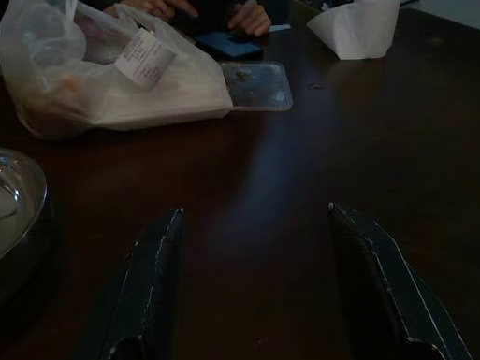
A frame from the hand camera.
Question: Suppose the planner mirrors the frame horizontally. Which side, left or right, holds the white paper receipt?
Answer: Right.

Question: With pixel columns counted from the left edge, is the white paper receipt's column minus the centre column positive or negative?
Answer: Negative.

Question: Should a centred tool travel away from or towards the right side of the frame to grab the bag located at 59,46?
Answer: Away from.

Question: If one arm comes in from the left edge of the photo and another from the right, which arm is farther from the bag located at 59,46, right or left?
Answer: Right.

